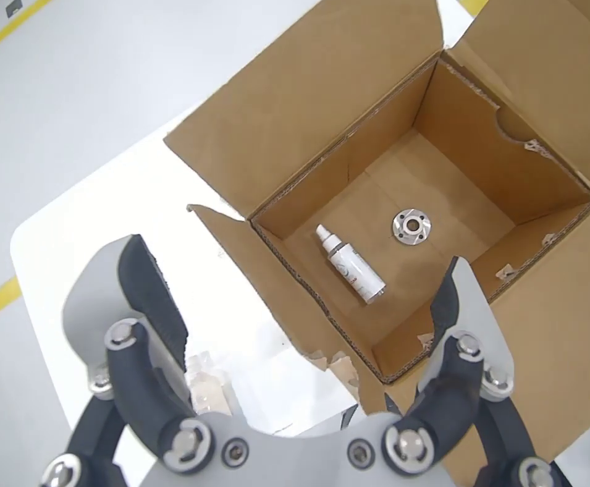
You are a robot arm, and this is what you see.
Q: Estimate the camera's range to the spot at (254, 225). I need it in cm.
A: 32.2 cm
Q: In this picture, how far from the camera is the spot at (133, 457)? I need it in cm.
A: 46.5 cm
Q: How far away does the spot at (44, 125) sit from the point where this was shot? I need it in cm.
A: 125.0 cm
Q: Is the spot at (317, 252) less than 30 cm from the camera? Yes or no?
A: no
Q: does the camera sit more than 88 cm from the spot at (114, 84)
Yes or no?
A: yes
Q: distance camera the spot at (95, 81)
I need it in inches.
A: 49.1 in
